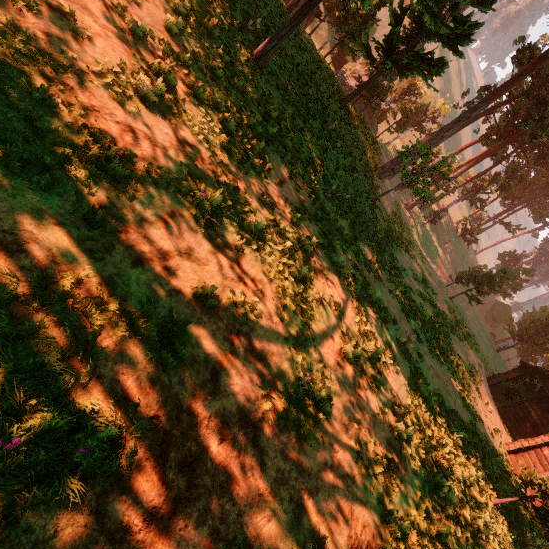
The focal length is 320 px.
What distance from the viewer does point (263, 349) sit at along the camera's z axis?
6.31 meters

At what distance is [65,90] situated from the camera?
5.69 m

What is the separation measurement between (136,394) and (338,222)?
520 inches

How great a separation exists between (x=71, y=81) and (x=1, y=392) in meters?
5.67

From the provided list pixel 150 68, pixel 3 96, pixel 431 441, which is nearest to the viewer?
pixel 3 96

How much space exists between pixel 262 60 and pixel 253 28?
2199 millimetres

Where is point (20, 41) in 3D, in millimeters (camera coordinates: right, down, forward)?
(-4338, -3982, 5472)

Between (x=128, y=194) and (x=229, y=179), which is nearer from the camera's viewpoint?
(x=128, y=194)

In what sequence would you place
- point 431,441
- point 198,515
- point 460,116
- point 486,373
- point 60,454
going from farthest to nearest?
point 486,373
point 460,116
point 431,441
point 198,515
point 60,454

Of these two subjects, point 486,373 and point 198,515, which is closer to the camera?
point 198,515

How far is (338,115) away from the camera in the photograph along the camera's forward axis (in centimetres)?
2205

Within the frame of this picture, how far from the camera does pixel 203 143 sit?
870cm

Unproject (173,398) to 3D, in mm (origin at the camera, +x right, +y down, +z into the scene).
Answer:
(-1369, 1683, 4359)

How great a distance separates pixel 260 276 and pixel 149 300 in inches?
124

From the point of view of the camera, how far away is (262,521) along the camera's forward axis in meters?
4.49

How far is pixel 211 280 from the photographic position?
242 inches

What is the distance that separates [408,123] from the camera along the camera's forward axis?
36.8 m

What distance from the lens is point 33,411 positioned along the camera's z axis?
3.04 meters

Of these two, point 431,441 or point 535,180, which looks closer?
point 431,441

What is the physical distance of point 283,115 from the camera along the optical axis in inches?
563

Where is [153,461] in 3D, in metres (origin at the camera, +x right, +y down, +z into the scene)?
(-1.42, 2.20, 3.78)

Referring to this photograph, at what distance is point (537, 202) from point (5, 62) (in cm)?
7051

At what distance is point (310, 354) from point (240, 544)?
397 centimetres
